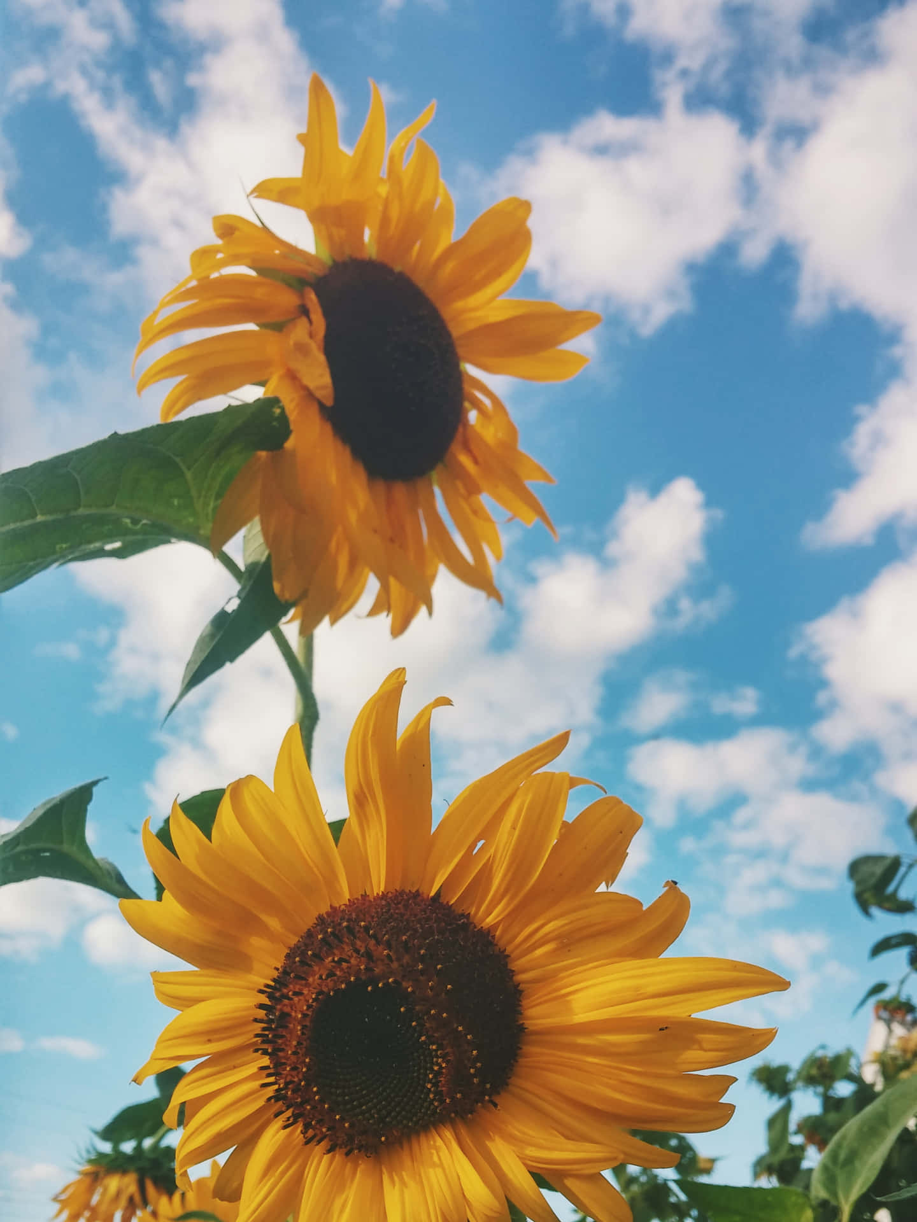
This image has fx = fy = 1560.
[request] How far does the camera sit from the yellow sunflower petal at pixel (649,988)?
[reply] 503 mm from the camera.
[request] Tell me the distance from the camera to point (404,898).
[reply] About 548 mm.
[request] Estimate depth: point (590,853).
[reply] About 531 mm.
[request] How much distance separates the camera from point (544,899)?
[reply] It's about 538 mm away.
[request] Point (599,928) is how far from the camera?
[reply] 525 mm.
[request] Based on this photo, what's the distance between the yellow sunflower petal at pixel (649,988) and point (404,898)?
[reply] Around 95 mm.
[request] How far is point (590,853) located from point (544,899)?
[reply] My estimate is 24 mm.
